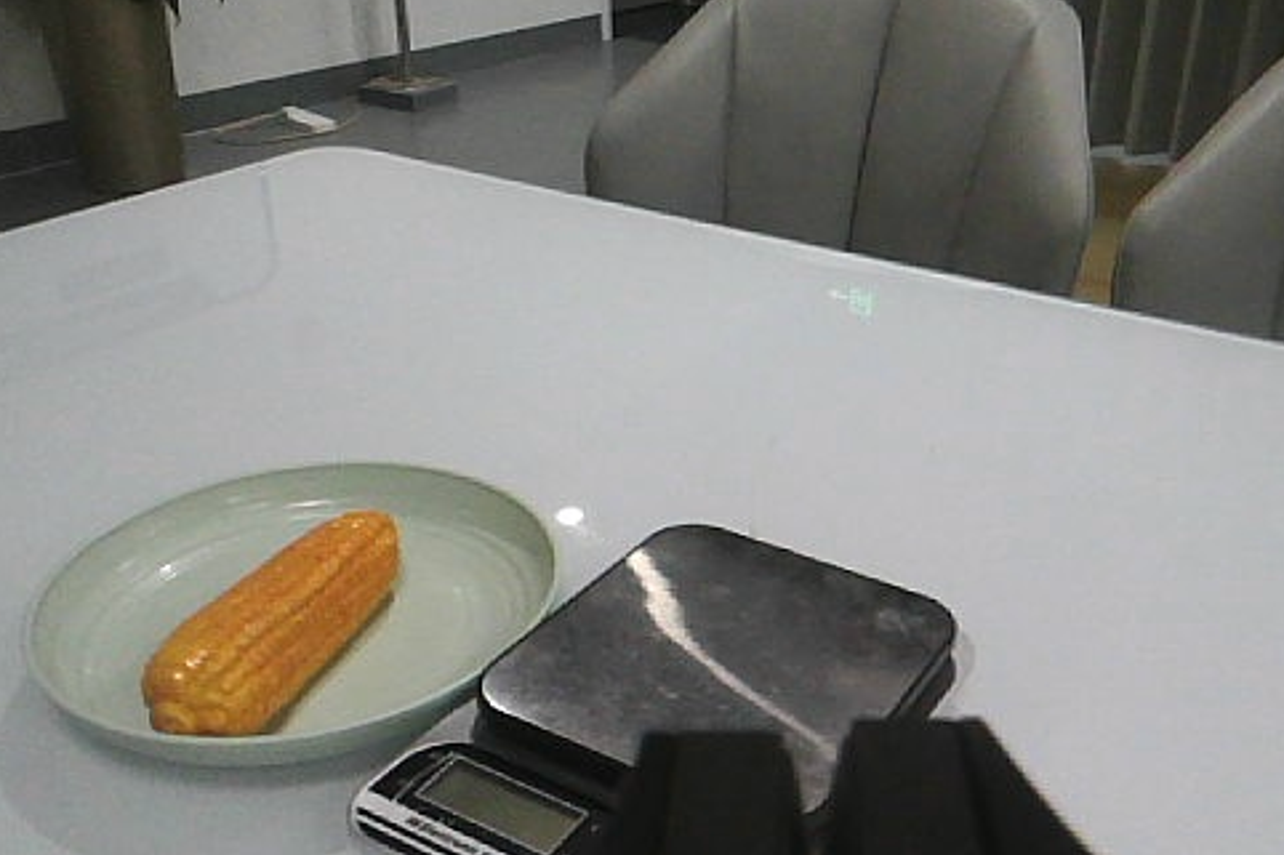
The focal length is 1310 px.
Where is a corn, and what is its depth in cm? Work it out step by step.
Pixel: (235, 667)
Endpoints: (235, 586), (320, 670)
Span in the image = sqrt((320 - 235)^2 + (670 - 586)^2) = 120 px
Physical span ≈ 4.4 cm
Distance from the camera = focal length * physical span / span in the image = 1310 * 4.4 / 120 = 48.0 cm
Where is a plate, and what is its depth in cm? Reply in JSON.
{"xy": [478, 576], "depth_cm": 56.6}
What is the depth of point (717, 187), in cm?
128.0
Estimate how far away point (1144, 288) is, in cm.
107.8
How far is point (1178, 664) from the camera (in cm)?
54.3
